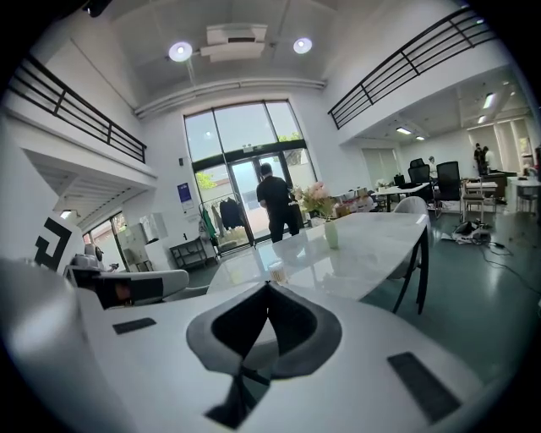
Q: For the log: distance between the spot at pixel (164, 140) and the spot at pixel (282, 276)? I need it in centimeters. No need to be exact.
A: Going straight from the spot at pixel (164, 140) to the spot at pixel (282, 276) covers 429 centimeters.
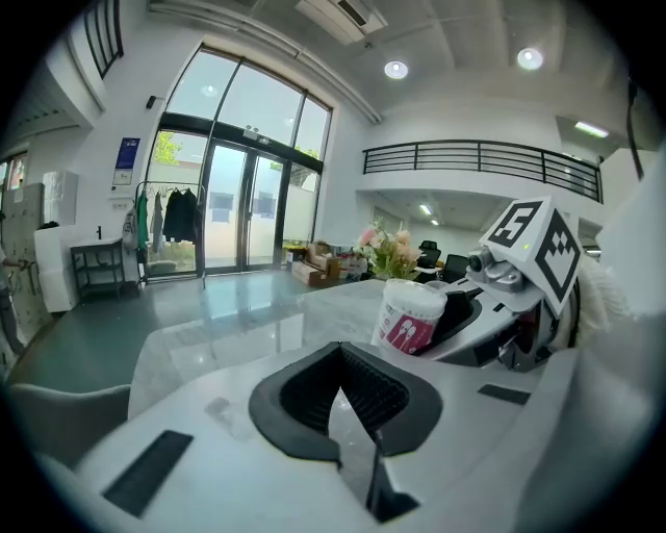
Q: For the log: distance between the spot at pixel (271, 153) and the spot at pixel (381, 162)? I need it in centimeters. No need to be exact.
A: Going straight from the spot at pixel (271, 153) to the spot at pixel (381, 162) covers 294 centimeters.
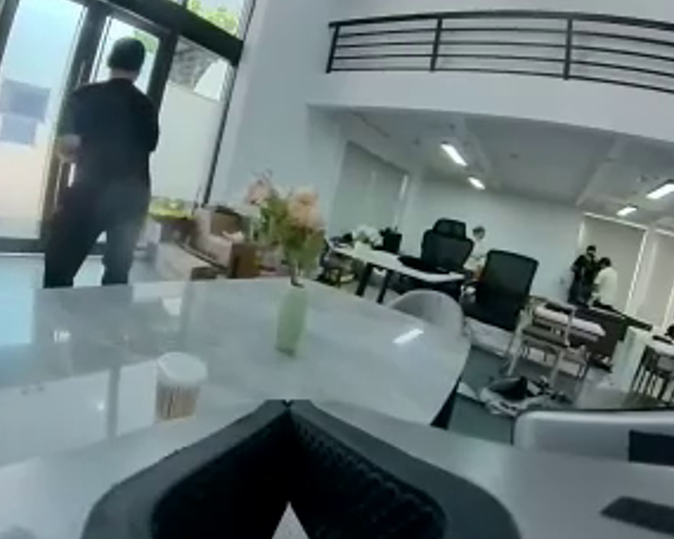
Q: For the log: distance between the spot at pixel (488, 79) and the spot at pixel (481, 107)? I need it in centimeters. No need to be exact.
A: Going straight from the spot at pixel (488, 79) to the spot at pixel (481, 107) covers 33 centimeters.
